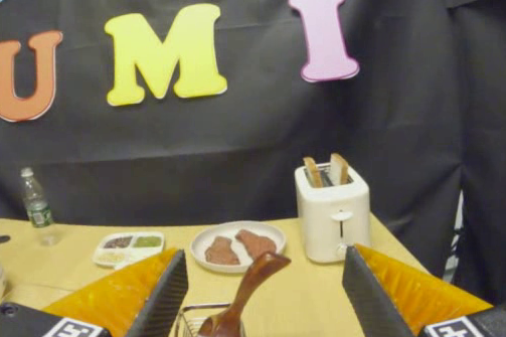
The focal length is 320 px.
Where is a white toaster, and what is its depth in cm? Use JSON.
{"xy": [333, 207], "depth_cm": 53.0}
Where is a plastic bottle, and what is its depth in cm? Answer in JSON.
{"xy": [33, 194], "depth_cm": 63.7}
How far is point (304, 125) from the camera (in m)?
0.91
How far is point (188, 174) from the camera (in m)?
0.89
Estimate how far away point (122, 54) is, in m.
0.86
